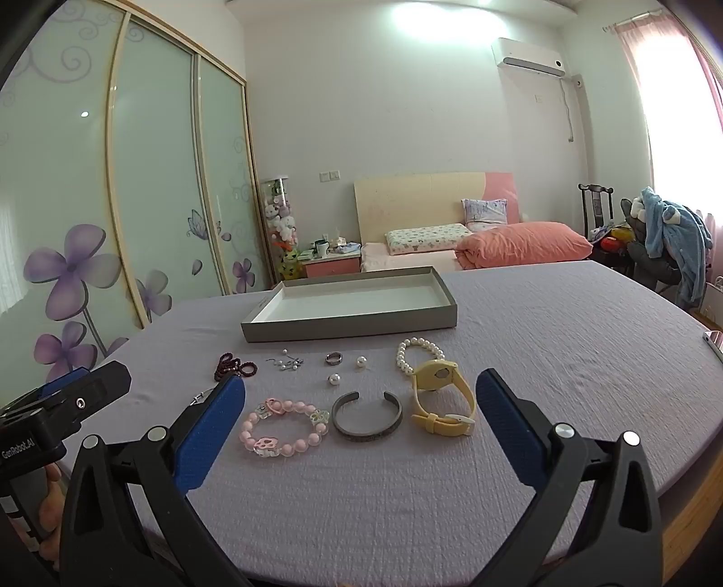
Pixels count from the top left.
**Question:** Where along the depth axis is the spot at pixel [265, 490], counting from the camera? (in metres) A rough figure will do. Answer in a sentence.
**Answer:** The estimated depth of the spot at pixel [265, 490] from the camera is 0.17 metres.

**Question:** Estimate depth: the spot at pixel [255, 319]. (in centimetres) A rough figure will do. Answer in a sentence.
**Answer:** The z-distance from the camera to the spot at pixel [255, 319] is 45 centimetres.

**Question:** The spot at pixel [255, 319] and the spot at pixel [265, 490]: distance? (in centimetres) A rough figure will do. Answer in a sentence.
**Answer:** The distance separating the spot at pixel [255, 319] and the spot at pixel [265, 490] is roughly 32 centimetres.

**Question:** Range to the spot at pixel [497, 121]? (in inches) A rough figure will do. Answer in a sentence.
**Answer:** The camera is separated from the spot at pixel [497, 121] by 80 inches.

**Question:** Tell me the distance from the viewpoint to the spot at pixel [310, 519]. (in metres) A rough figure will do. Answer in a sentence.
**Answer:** The distance between the lens and the spot at pixel [310, 519] is 0.15 metres.

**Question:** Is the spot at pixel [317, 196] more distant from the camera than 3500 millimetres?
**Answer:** No.

